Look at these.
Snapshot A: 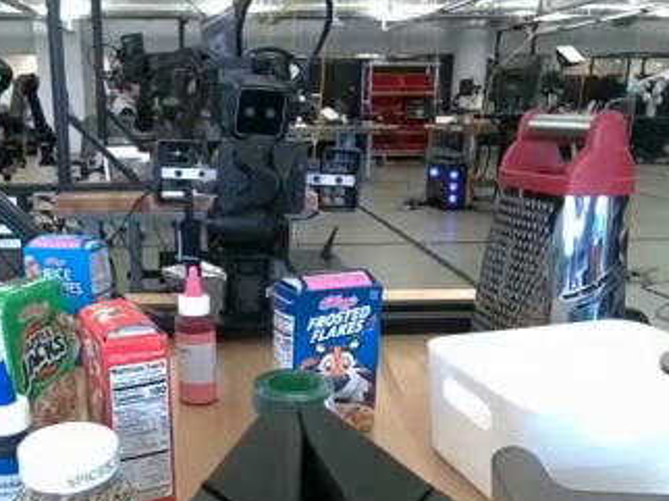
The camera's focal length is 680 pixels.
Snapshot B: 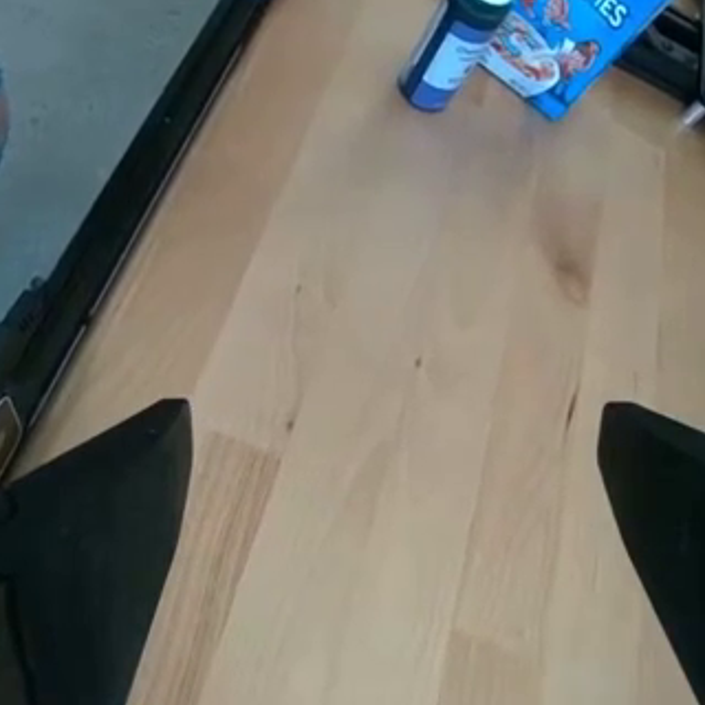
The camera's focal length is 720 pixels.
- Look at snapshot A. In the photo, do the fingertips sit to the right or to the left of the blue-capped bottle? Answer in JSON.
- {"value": "right"}
